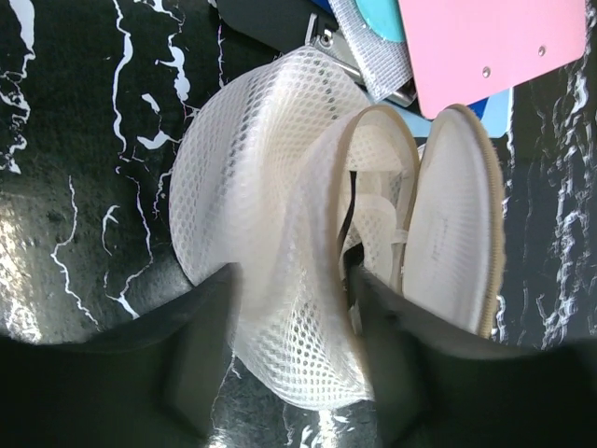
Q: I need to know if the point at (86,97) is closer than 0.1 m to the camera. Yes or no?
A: No.
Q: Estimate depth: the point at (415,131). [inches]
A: Around 11 in.
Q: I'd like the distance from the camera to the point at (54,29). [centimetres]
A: Around 17 cm.
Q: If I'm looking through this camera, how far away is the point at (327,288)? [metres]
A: Around 0.15 m.
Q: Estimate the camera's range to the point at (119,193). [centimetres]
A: Around 20 cm.
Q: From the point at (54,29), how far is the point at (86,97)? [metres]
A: Around 0.03 m.
